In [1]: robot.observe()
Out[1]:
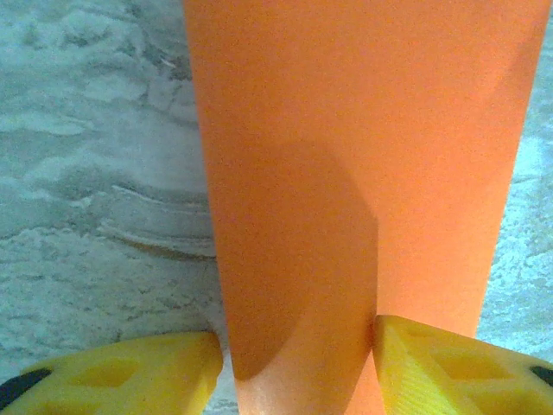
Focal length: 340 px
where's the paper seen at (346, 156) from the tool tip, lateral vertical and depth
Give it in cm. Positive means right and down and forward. [+1.3, -4.9, +0.5]
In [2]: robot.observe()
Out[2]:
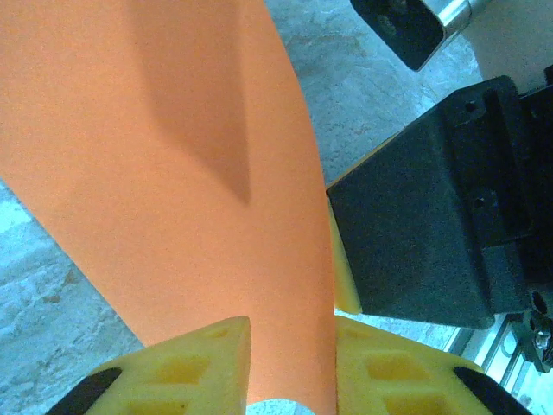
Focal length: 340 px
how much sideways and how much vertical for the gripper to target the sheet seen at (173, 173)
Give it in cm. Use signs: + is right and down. [-4.2, -2.9]
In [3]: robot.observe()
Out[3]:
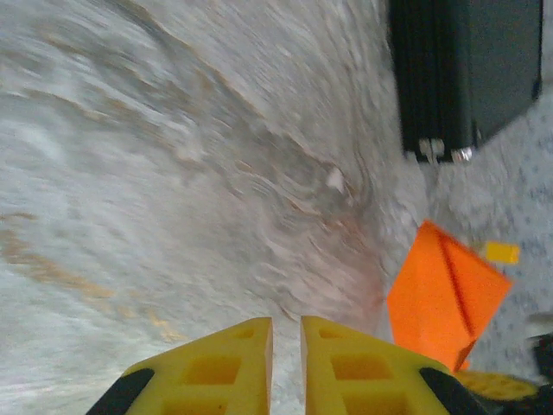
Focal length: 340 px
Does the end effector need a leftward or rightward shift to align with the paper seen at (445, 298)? right
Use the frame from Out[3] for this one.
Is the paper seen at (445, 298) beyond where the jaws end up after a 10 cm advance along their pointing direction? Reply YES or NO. YES
